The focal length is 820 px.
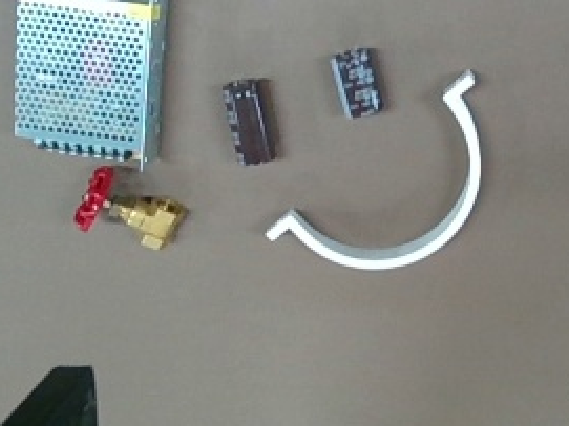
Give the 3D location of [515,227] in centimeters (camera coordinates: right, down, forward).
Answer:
(18.0, 1.2, 62.6)

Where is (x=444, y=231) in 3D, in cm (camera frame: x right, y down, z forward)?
(12.2, 1.4, 61.7)

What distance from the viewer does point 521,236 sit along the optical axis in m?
0.627

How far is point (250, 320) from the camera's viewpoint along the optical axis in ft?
2.263

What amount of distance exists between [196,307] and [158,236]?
0.251ft

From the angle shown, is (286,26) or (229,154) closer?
(286,26)

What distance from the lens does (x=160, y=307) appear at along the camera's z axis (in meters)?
0.699

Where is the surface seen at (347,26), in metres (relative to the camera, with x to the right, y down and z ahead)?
(0.047, -0.139, 0.597)

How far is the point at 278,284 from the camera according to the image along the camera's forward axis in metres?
0.675

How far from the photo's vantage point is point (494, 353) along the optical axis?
664 millimetres

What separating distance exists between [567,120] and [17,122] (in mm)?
412

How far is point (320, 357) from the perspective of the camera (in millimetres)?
691

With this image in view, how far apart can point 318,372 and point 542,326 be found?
0.188 meters

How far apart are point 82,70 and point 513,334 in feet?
1.283

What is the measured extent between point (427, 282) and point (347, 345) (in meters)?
0.086

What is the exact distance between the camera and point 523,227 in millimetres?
625

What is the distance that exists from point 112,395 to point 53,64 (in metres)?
0.291

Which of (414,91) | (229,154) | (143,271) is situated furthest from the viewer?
(143,271)

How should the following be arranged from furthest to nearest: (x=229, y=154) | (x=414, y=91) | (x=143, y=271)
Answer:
1. (x=143, y=271)
2. (x=229, y=154)
3. (x=414, y=91)

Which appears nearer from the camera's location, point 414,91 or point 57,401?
point 57,401

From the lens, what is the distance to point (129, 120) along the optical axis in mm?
611

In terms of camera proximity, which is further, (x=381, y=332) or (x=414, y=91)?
(x=381, y=332)

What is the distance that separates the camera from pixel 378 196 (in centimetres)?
63.7
